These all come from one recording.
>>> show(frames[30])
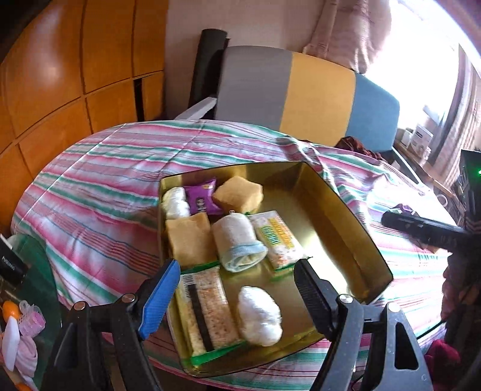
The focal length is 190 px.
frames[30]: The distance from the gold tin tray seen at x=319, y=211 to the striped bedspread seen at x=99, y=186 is 45.9 centimeters.
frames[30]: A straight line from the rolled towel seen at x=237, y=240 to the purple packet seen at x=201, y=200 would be 9.9 centimeters long.
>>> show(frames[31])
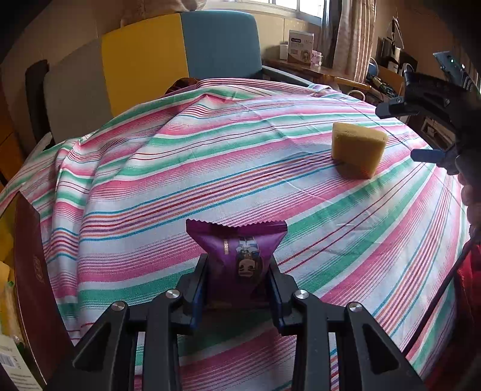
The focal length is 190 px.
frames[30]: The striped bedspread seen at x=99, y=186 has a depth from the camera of 32.4 centimeters.
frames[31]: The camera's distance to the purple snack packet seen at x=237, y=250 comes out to 8.8 centimeters.
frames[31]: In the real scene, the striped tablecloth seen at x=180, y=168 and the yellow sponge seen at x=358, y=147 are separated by 21.4 centimeters, point to point.
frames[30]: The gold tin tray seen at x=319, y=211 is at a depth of 32.2 centimeters.
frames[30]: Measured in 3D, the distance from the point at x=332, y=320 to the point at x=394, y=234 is 40.5 centimeters.
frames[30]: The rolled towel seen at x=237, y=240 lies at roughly 21.4 centimeters from the camera.
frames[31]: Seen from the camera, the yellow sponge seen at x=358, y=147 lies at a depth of 18.2 centimeters.
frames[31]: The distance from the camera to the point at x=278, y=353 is 8.7 centimeters.
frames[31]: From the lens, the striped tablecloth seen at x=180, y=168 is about 19.5 centimeters away.
